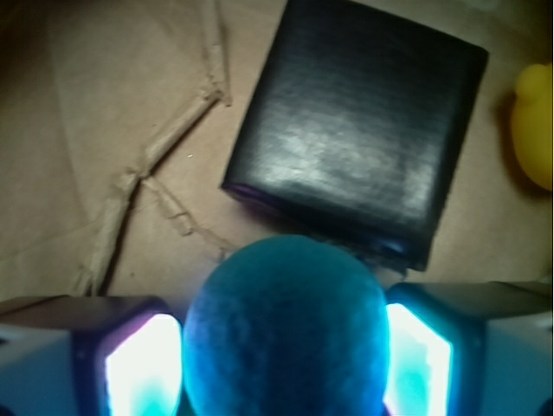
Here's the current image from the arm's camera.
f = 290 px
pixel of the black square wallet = (355, 139)
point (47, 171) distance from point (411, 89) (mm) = 119
